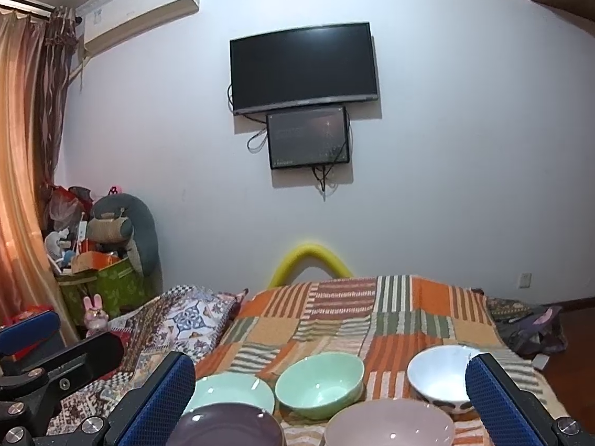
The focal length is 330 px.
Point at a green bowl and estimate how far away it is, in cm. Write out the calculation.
Pixel: (320, 381)
Opposite edges: (277, 399), (363, 374)
Apparent size = √((363 − 277)² + (399 − 374)²) = 90 px
Physical size ≈ 13.9 cm
Depth = focal length × physical size ÷ apparent size = 330 × 13.9 ÷ 90 = 51.0 cm
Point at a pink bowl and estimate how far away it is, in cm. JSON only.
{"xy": [389, 439], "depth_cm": 39.4}
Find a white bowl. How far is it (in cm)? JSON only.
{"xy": [443, 376], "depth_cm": 49.7}
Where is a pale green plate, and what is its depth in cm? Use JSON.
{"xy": [228, 392], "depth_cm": 54.7}
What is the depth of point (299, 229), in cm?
168.7
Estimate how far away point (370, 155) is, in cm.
155.4
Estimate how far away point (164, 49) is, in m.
1.415
